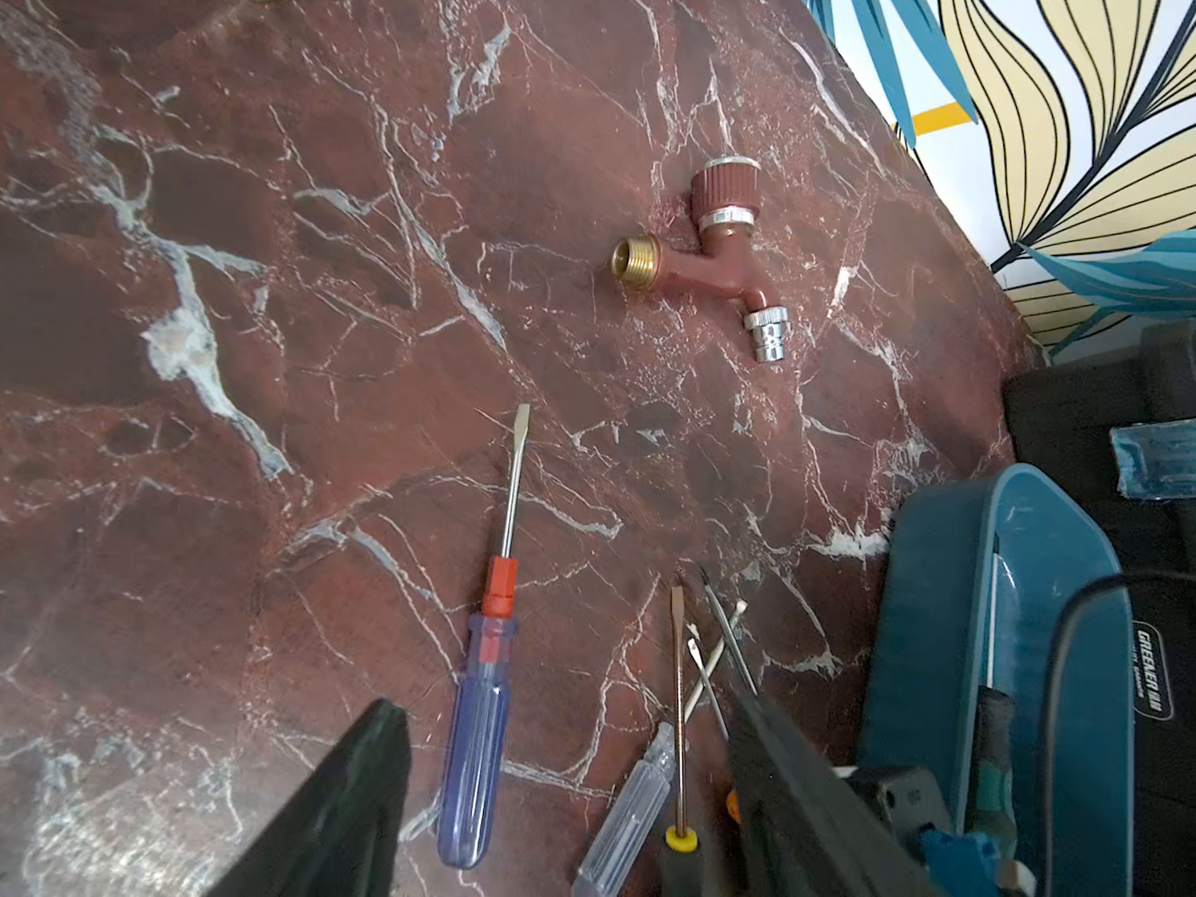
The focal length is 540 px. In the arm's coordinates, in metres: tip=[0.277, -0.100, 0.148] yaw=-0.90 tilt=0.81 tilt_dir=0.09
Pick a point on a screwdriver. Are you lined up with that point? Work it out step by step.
Screwdriver: at (476, 747)
Going straight down, the gripper lands at: (393, 609)
Offset right in the picture ≈ 0.030 m
Offset up in the picture ≈ -0.048 m
Picture right, in the arm's axes = (cos(yaw), sin(yaw)) = (cos(-0.90), sin(-0.90)) = (0.622, -0.783)
Picture up, in the arm's axes = (-sin(yaw), cos(yaw)) = (0.783, 0.622)
Move = offset right · picture right + offset up · picture up = 0.030 · (0.622, -0.783) + (-0.048) · (0.783, 0.622) = (-0.019, -0.053) m
New position = tip + move = (0.277, -0.100) + (-0.019, -0.053) = (0.258, -0.153) m
Distance to move = √((-0.019)² + (-0.053)²) = 0.056 m
Lined up (within 0.02 m)? 0.056 ≥ 0.02, so no
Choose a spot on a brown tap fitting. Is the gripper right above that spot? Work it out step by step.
Brown tap fitting: at (722, 272)
Going straight down, the gripper lands at: (393, 609)
Offset right in the picture ≈ 0.161 m
Offset up in the picture ≈ 0.156 m
Picture right, in the arm's axes = (cos(yaw), sin(yaw)) = (cos(-0.90), sin(-0.90)) = (0.622, -0.783)
Picture up, in the arm's axes = (-sin(yaw), cos(yaw)) = (0.783, 0.622)
Move = offset right · picture right + offset up · picture up = 0.161 · (0.622, -0.783) + 0.156 · (0.783, 0.622) = (0.222, -0.029) m
New position = tip + move = (0.277, -0.100) + (0.222, -0.029) = (0.499, -0.129) m
Distance to move = √(0.222² + (-0.029)²) = 0.224 m
Lined up (within 0.02 m)? 0.224 ≥ 0.02, so no
